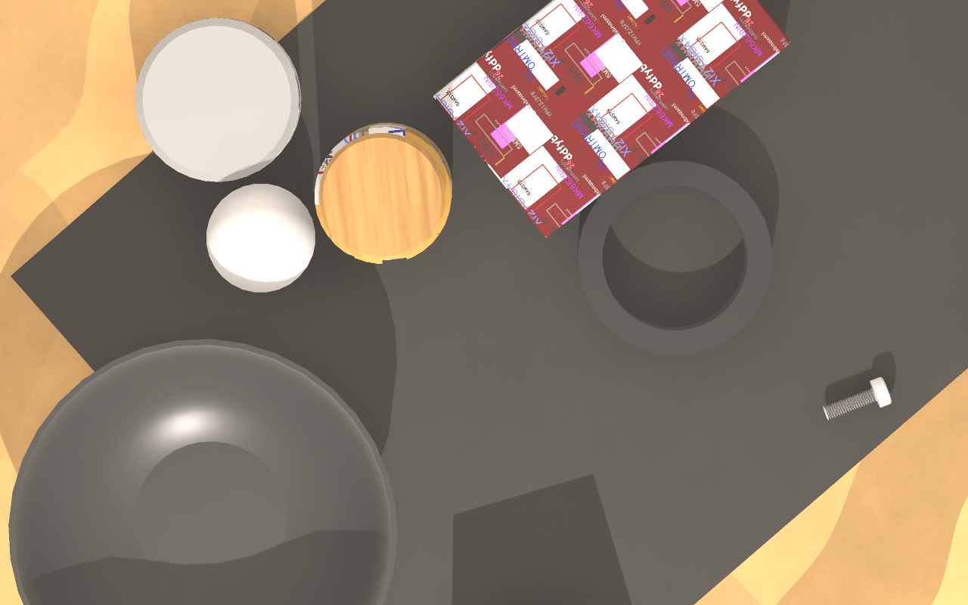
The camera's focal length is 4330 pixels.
Q1. Depth estimate for the box seen at (600, 91), please. Report lengths in metres. Answer in a sentence.
A1. Looking through the camera, the box seen at (600, 91) is about 2.22 m away.

Q2. Between the box seen at (600, 91) and the spot at (588, 439), what's the distance? Report lengths in metres. Answer in a sentence.
A2. The box seen at (600, 91) and the spot at (588, 439) are 0.19 m apart.

Q3. From this vantage point, how far off is the ball seen at (260, 237)? Report lengths in metres. Answer in a sentence.
A3. The ball seen at (260, 237) appears at a camera distance of 2.23 m.

Q4. distance from camera to the can seen at (218, 99)? Report lengths in metres. Answer in a sentence.
A4. From where the picture was taken, the can seen at (218, 99) is about 2.24 m away.

Q5. What distance separates the spot at (482, 359) from the camera? Report lengths in metres. Answer in a sentence.
A5. In this image, the depth of the spot at (482, 359) is roughly 2.29 m.

Q6. Can you tell how far the spot at (141, 116) is from the camera? Report lengths in metres. Answer in a sentence.
A6. From where the picture was taken, the spot at (141, 116) is about 2.25 m away.

Q7. what is distance of the jar seen at (383, 193) to the camera
Report lengths in metres. Answer in a sentence.
A7. Relative to the camera, the jar seen at (383, 193) sits at a depth of 2.16 m.

